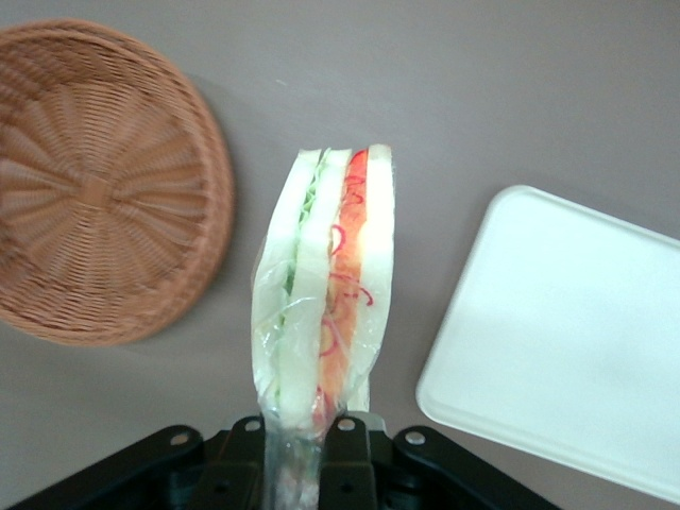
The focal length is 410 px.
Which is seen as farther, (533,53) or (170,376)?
(170,376)

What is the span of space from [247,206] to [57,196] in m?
0.192

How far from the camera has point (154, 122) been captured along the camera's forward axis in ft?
1.319

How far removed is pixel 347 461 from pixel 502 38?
428mm

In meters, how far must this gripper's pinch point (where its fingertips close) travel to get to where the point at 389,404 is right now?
0.316

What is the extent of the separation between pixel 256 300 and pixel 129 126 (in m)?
0.351

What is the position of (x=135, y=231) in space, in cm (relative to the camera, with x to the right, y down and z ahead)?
(-21.1, -3.0, 41.8)

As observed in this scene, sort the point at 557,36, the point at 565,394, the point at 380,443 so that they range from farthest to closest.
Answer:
1. the point at 565,394
2. the point at 557,36
3. the point at 380,443

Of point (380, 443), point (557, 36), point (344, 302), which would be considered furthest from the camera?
point (557, 36)

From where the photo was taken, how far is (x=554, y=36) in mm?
396

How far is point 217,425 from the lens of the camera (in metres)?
0.461

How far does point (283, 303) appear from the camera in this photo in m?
0.136

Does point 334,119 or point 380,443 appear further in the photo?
point 334,119

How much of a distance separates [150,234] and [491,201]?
1.145ft

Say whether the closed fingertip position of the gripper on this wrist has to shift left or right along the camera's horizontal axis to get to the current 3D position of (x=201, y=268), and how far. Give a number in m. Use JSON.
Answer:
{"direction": "left", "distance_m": 0.118}

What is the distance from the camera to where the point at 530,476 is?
463 mm

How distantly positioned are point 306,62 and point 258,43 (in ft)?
0.164

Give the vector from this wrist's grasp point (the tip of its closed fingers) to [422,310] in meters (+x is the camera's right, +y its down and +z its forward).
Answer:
(0.096, 0.001, 0.275)

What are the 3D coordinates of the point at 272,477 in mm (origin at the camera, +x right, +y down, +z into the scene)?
(-20, 63, 119)

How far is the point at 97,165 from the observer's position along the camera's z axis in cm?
41.0

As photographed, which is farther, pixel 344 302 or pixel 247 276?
pixel 247 276

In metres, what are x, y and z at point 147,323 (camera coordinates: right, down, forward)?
(-0.185, 0.060, 0.388)

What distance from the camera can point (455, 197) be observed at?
42.0 cm

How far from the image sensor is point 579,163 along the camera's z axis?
41.2cm

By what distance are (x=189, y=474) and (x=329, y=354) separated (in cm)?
5.1

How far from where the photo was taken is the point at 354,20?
15.62 inches

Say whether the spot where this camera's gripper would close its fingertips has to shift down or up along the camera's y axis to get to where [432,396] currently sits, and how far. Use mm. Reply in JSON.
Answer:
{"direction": "down", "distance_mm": 97}
